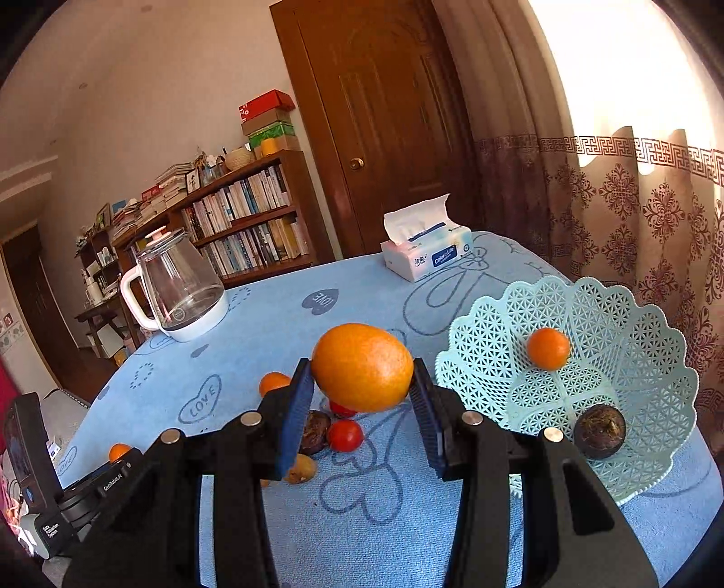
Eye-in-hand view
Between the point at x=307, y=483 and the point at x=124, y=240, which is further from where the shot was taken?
the point at x=124, y=240

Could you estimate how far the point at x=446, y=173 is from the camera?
1.22 m

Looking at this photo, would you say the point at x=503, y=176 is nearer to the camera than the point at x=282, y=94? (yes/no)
yes

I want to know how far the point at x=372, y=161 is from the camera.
1.26 m

